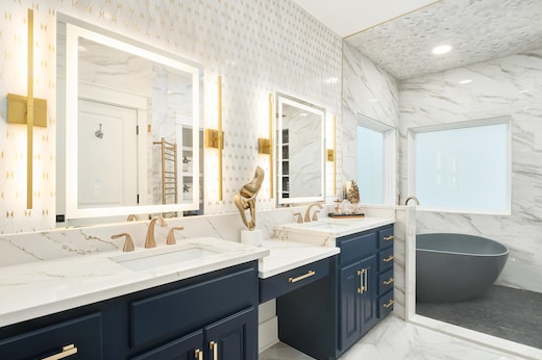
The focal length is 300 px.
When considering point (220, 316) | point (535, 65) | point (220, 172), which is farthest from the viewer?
point (535, 65)

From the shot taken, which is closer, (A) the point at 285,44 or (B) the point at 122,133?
(B) the point at 122,133

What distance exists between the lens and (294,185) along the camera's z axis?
2.51 m

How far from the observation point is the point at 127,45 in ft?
5.15

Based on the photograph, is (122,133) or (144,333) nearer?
(144,333)

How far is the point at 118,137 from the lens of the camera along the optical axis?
1539mm

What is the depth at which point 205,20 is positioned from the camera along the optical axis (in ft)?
6.21

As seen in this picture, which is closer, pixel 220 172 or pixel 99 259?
pixel 99 259

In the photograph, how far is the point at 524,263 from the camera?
325 cm

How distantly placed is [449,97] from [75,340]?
441 cm

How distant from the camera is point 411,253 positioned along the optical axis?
260 cm

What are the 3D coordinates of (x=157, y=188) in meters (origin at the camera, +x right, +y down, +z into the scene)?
(-0.61, 0.05, 1.66)

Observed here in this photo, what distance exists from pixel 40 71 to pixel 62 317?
1.04 metres

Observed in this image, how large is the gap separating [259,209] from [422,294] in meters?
2.04

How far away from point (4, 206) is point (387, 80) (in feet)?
13.1

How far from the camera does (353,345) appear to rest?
2.17 metres

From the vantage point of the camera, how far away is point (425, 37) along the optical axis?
3038 mm

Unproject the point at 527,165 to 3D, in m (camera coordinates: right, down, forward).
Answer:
(2.93, -0.16, 3.27)

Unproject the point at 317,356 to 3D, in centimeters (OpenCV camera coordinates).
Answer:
(32, 122, 202)

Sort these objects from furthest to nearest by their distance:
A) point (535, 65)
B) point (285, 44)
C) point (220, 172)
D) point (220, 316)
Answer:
point (535, 65) > point (285, 44) > point (220, 172) > point (220, 316)

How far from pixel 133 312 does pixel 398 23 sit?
121 inches

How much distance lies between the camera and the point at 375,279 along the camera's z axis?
7.79ft

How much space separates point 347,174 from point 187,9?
6.81ft
